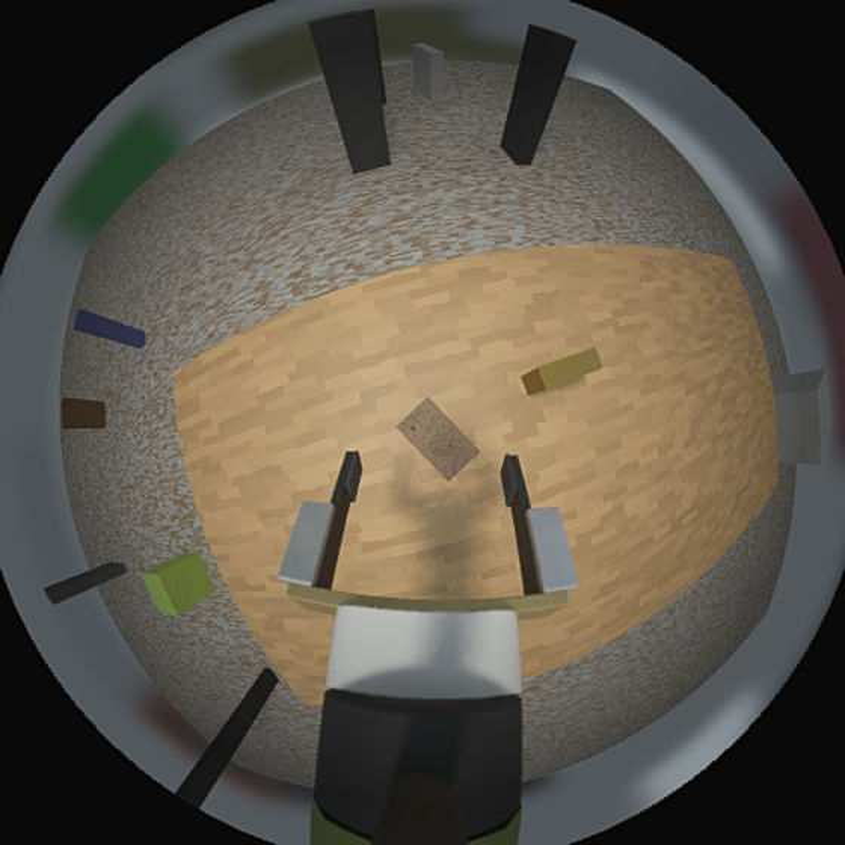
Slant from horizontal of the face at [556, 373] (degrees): 0
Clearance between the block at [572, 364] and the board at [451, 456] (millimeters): 85
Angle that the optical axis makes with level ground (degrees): 88
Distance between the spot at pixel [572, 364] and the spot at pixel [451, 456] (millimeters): 159
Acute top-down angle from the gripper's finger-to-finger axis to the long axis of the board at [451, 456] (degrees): 45
